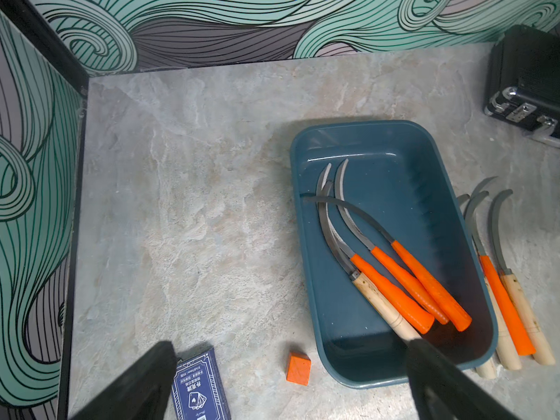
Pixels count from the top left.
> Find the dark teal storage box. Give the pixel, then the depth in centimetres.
(387,146), 43.3 cm
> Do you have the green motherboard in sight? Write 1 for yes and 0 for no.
0
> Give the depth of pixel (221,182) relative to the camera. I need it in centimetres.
about 42.2 cm
